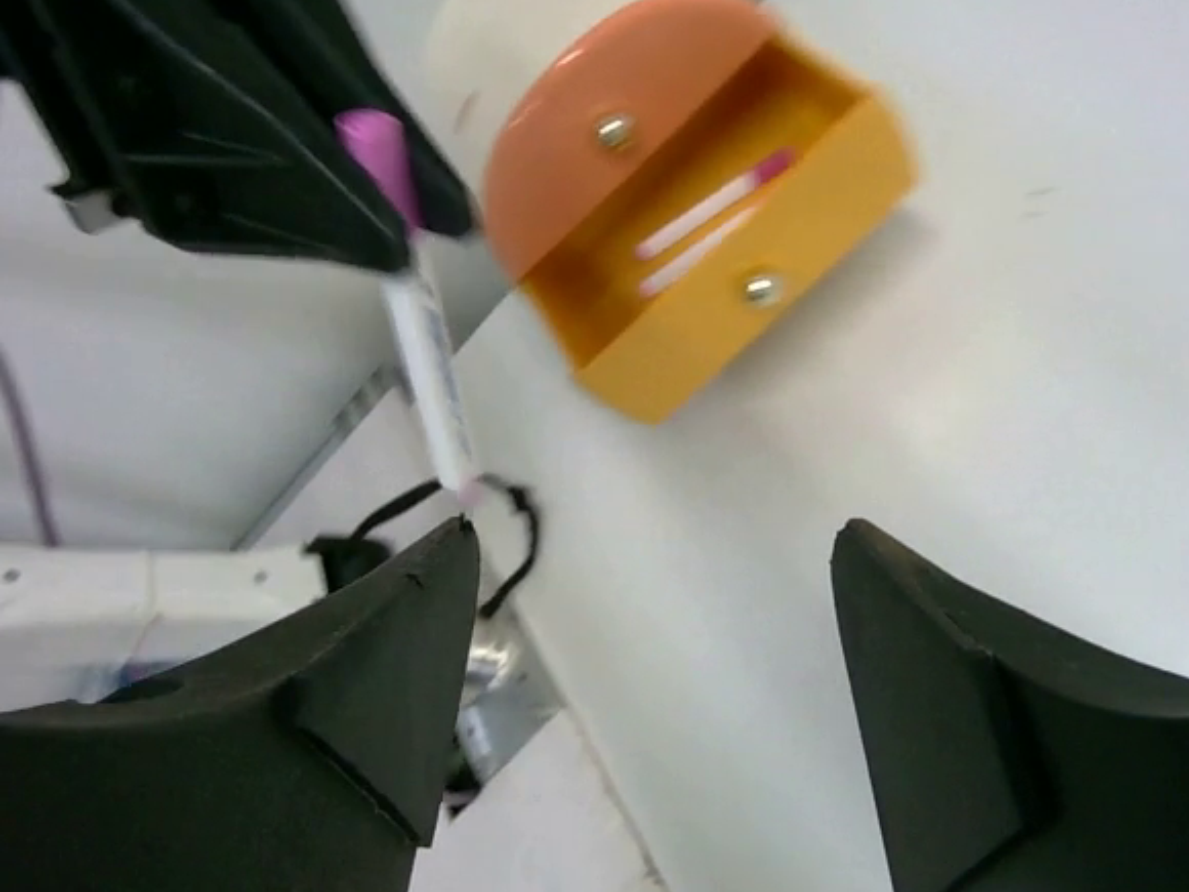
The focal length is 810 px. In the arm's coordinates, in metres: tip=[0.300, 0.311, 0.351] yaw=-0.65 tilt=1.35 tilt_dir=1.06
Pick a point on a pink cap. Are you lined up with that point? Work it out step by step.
Pink cap: at (372, 132)
Spot straight below the gripper: (1024, 712)
Offset right in the image ≈ -0.052 m
Offset up in the image ≈ 0.095 m
Image right, in the arm's axes = (cos(yaw), sin(yaw)) = (cos(-0.65), sin(-0.65)) = (0.796, -0.605)
Image up, in the arm's axes = (-sin(yaw), cos(yaw)) = (0.605, 0.796)
Move = offset right × image right + offset up × image up = -0.052 × (0.796, -0.605) + 0.095 × (0.605, 0.796) = (0.016, 0.107) m
Target = tip + move = (0.300, 0.311) + (0.016, 0.107) = (0.316, 0.418) m
Length of the move = √(0.016² + 0.107²) = 0.108 m
Lined up (within 0.02 m)? 0.108 ≥ 0.02, so no
